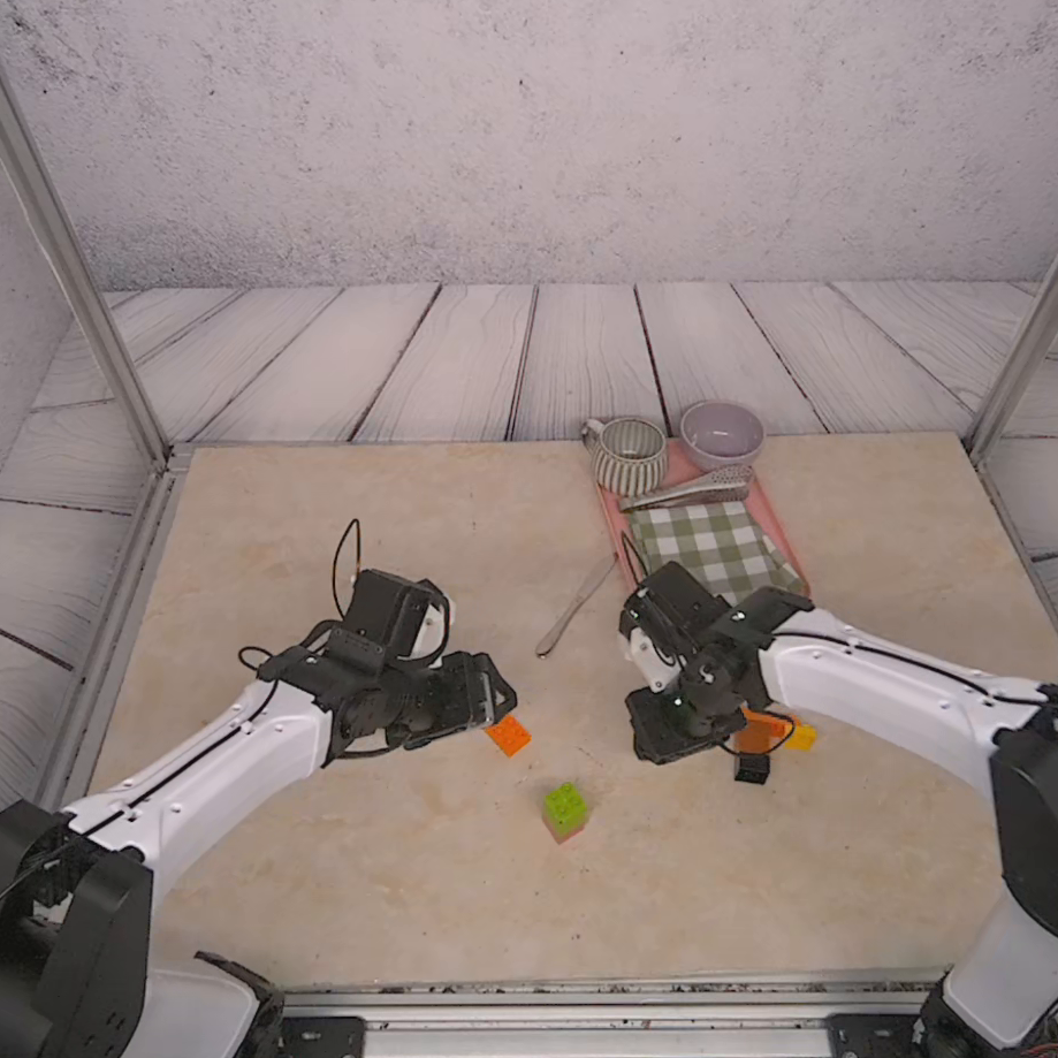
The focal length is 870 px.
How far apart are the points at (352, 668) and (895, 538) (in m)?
0.77
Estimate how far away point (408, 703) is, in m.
0.73
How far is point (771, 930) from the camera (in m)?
0.83
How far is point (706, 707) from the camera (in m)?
0.73
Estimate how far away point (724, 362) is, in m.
1.18
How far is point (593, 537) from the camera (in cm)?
113.5
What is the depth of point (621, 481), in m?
1.13
